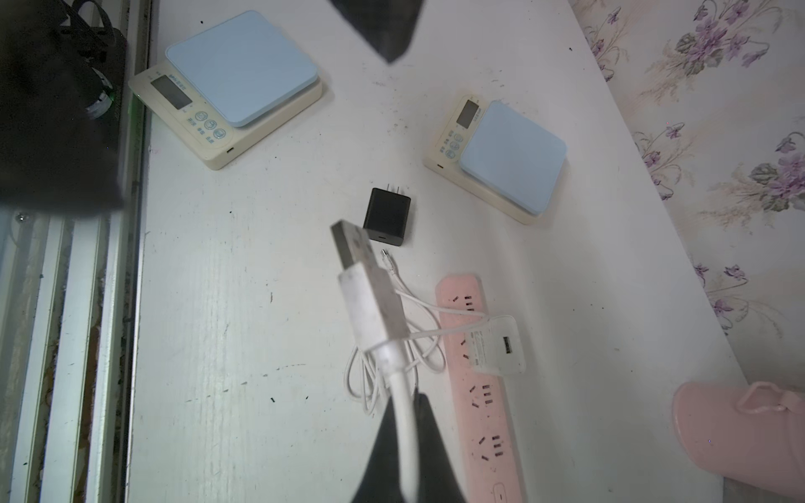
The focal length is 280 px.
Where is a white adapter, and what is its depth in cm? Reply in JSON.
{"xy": [501, 346], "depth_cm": 23.8}
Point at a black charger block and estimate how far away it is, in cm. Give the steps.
Pixel: (387, 216)
Edge pixels: (380, 242), (393, 192)
Size in the image = sqrt((393 - 380)^2 + (242 - 192)^2) = 52 px
Actual size: about 5.6 cm
Distance from the camera = focal length * actual size / size in the image = 280 * 5.6 / 52 = 30.2 cm
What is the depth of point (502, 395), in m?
0.31
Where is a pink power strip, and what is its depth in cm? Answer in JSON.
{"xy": [474, 391], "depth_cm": 27.8}
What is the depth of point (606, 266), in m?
0.39
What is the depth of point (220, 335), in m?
0.28
